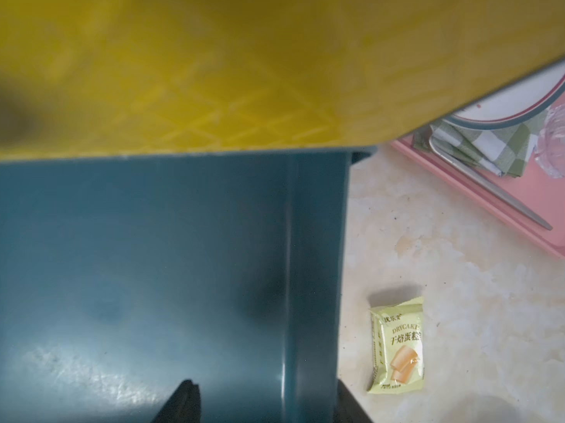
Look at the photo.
In gripper coordinates, how is the checked cloth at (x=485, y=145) offset from the fingertips? A rough figure will do. Travel 18 centimeters to the right, 5 centimeters up and 17 centimeters forward.
right of the claw: the yellow packet? (Y/N) Y.
How far is the yellow packet beyond where the jaws currently end, along the gripper axis? A rough figure will do. About 10 centimeters, forward only.
